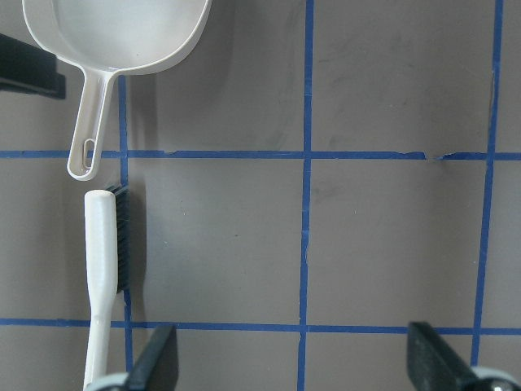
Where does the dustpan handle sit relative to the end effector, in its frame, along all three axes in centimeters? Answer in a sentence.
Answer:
To touch the dustpan handle, the robot must shift its gripper 21.9 cm left, 10.6 cm up and 30.1 cm forward.
